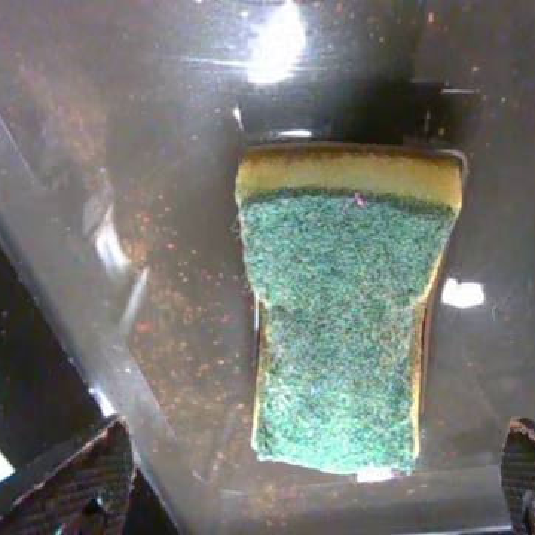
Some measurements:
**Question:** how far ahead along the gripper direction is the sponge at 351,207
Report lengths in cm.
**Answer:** 3.7 cm more.

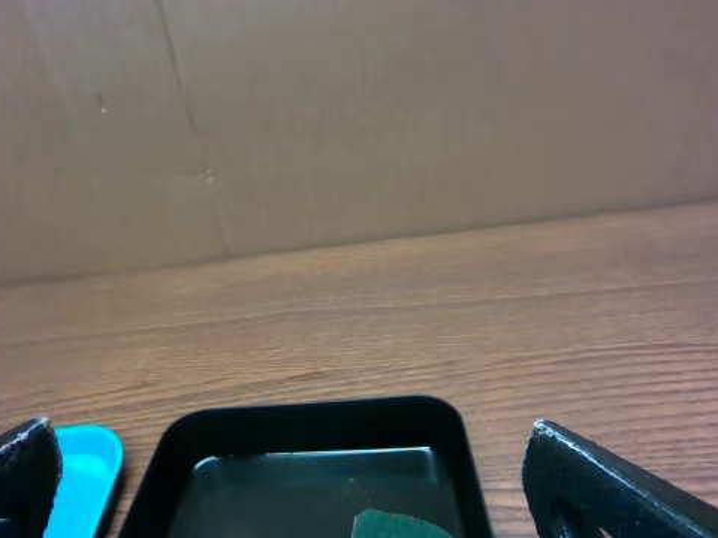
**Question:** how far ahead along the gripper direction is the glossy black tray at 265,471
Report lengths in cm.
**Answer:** 16.6 cm more.

